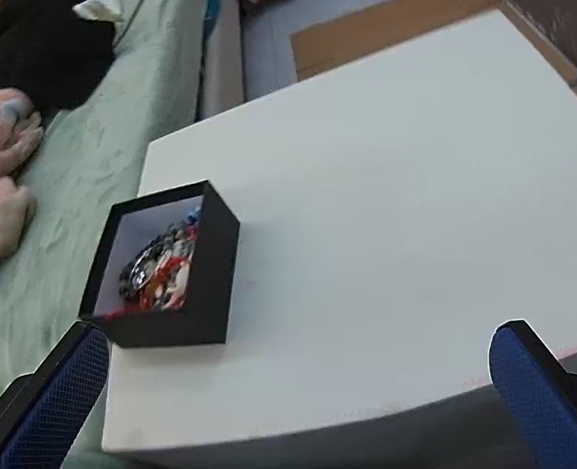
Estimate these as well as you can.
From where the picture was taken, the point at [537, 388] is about 8.4 cm away.
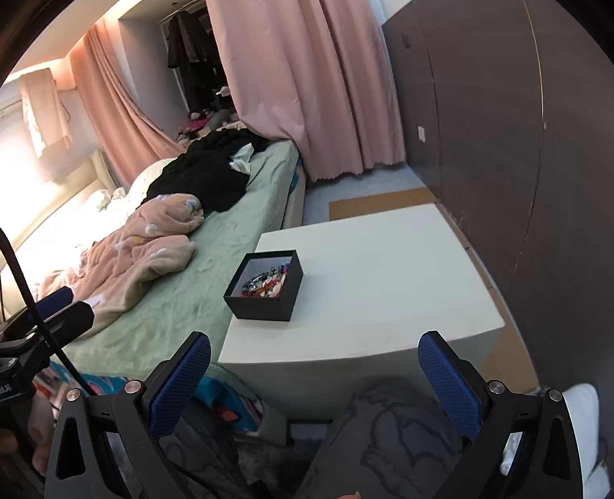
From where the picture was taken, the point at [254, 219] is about 73.5 cm away.
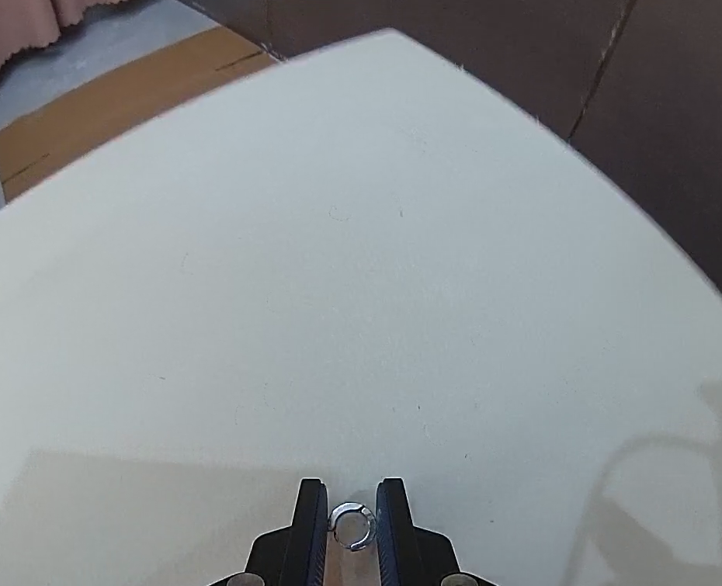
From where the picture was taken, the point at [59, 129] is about 88.9 cm away.
